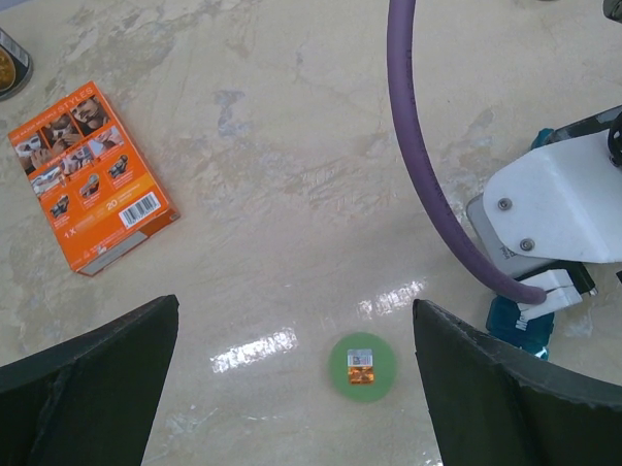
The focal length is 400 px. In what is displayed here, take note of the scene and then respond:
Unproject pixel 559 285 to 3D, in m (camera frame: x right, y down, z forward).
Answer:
(0.097, 0.020, 0.154)

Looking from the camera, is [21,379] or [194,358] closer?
[21,379]

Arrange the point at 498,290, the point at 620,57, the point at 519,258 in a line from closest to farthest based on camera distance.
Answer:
1. the point at 498,290
2. the point at 519,258
3. the point at 620,57

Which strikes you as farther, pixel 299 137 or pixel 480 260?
pixel 299 137

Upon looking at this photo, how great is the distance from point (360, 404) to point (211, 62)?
36.1 centimetres

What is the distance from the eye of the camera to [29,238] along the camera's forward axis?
1.260 ft

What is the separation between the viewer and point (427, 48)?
1.285 ft

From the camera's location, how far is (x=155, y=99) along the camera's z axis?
418 millimetres

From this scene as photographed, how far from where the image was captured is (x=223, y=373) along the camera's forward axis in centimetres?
31.9

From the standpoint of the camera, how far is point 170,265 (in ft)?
1.17

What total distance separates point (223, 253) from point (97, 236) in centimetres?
10.9

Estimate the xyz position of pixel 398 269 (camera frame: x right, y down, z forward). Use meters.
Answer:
(0.071, 0.030, 0.326)

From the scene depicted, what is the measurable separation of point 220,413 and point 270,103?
28.3 cm

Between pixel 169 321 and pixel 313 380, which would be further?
pixel 313 380

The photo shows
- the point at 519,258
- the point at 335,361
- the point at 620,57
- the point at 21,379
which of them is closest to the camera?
the point at 21,379

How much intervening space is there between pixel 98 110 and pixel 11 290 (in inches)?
7.33

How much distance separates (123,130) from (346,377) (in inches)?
11.80

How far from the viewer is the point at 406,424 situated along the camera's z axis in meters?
0.29

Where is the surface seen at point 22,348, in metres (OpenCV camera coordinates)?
(-0.253, 0.102, 0.349)

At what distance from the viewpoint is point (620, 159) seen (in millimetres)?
171

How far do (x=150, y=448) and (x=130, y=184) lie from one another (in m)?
0.22

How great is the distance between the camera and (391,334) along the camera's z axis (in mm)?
311

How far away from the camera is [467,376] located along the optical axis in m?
0.09
